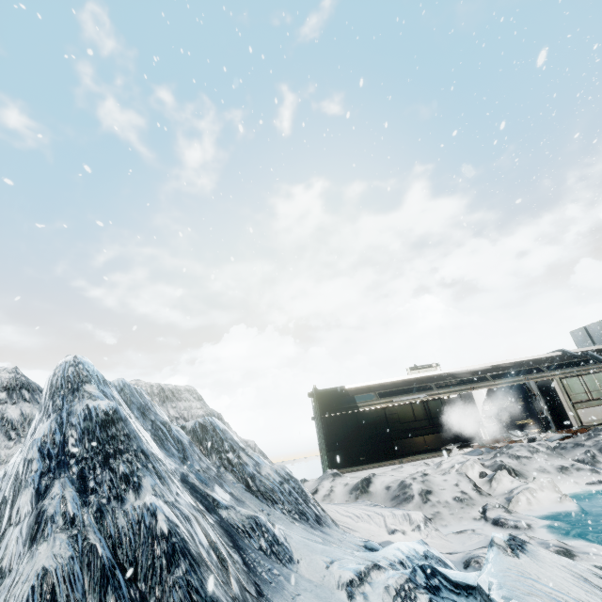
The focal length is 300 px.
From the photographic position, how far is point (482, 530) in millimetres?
8172

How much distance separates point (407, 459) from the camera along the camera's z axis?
1561 centimetres

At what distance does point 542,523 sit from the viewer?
8148 millimetres

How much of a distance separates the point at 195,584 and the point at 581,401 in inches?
890

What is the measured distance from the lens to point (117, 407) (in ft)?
16.7

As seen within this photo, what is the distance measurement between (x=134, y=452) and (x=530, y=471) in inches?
548

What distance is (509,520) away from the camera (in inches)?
321

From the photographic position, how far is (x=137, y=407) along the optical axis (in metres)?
6.82

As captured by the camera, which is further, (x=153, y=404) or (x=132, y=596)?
(x=153, y=404)

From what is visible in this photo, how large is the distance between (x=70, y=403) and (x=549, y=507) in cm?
1299

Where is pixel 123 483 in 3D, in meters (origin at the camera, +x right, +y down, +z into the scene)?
(-2.40, 2.48, 4.07)

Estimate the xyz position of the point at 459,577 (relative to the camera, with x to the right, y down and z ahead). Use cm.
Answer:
(205, 357, 389)

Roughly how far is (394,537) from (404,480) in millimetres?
3774

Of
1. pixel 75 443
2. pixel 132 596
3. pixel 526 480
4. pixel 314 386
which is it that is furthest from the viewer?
pixel 314 386

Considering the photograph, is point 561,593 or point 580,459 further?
point 580,459

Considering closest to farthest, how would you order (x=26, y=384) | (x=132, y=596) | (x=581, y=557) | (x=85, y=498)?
(x=132, y=596) < (x=85, y=498) < (x=581, y=557) < (x=26, y=384)

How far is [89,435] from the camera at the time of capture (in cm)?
461

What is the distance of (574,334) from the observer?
28.2 m

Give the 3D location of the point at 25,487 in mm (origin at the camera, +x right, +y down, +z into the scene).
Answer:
(-3660, 2484, 4004)

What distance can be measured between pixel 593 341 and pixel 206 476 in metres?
34.5

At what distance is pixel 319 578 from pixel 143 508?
2663 millimetres

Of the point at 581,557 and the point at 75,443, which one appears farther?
the point at 581,557

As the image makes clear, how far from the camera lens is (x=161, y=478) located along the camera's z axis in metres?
4.39
